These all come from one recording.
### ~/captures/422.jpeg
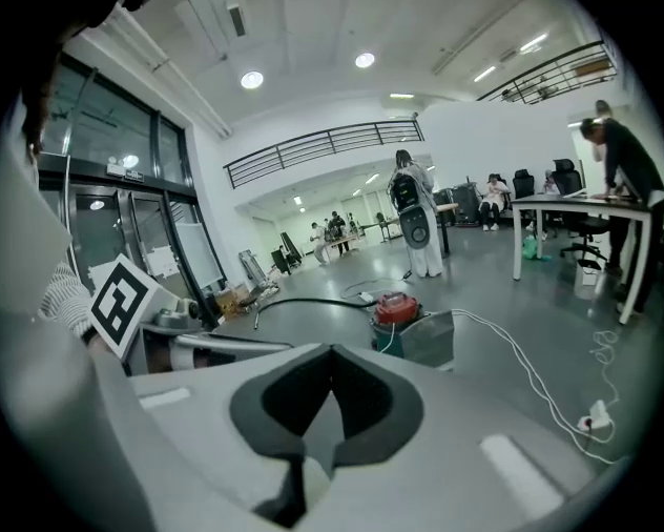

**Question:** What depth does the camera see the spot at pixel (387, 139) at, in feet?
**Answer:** 13.0

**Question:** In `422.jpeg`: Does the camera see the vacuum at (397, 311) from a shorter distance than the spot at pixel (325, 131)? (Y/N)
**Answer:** Y

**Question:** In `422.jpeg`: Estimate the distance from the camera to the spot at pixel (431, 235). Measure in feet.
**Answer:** 5.3

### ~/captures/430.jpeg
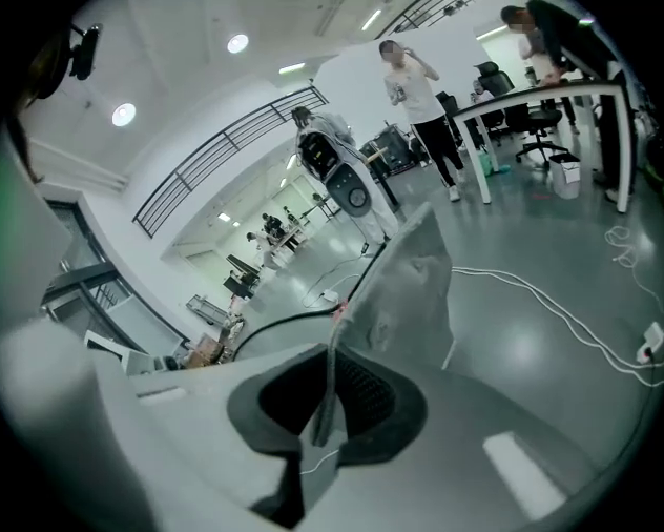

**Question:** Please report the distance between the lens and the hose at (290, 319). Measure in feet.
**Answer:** 5.5

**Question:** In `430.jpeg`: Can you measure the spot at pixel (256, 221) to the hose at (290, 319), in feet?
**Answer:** 17.6

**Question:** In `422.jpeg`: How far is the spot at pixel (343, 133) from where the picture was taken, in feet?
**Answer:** 12.4

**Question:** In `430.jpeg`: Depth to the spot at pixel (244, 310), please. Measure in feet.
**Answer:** 10.9

